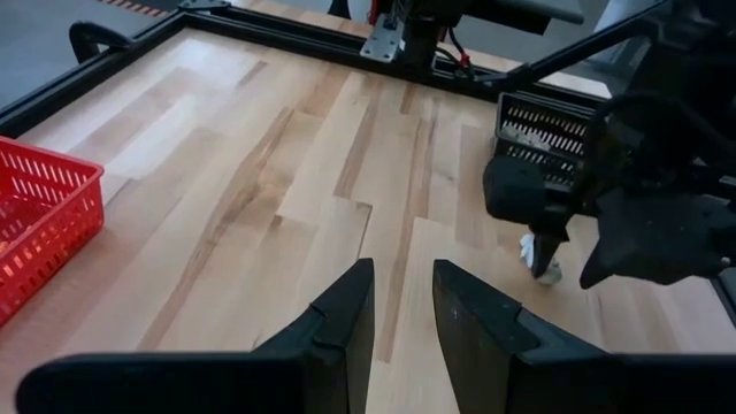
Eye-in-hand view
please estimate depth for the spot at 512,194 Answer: approximately 27.2 centimeters
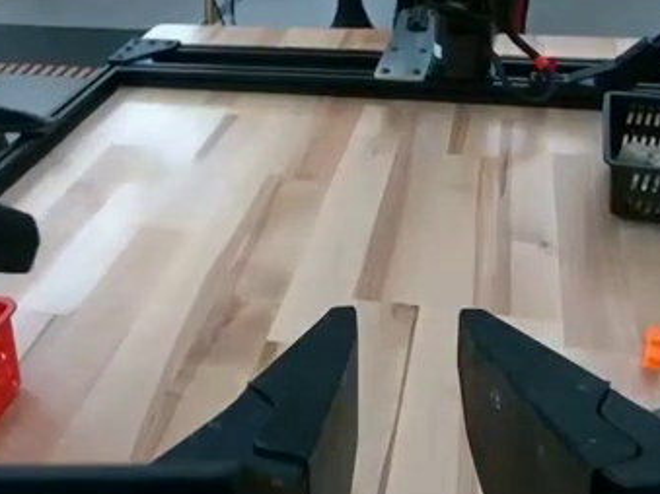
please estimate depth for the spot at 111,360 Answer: approximately 38.2 centimeters
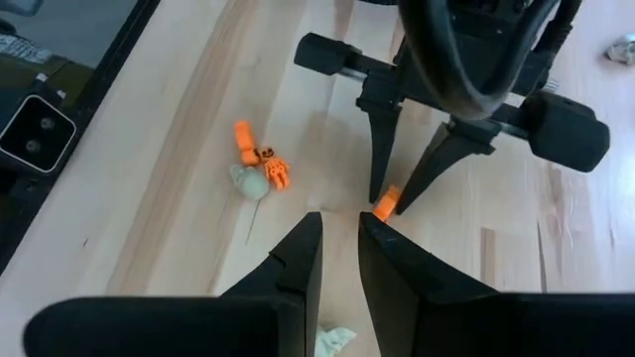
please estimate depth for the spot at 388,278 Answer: approximately 7.7 centimeters
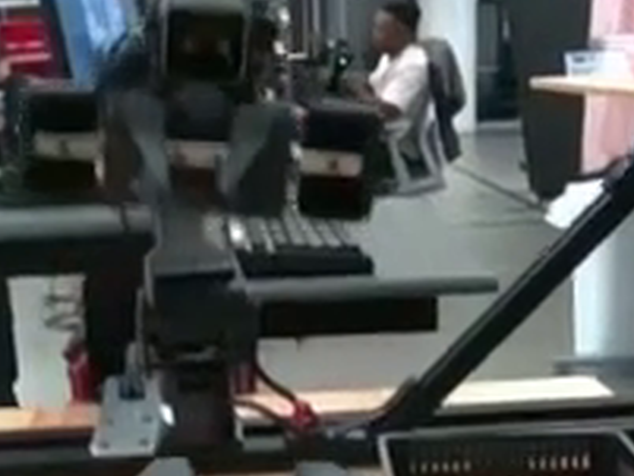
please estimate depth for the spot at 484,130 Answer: approximately 544.1 centimeters
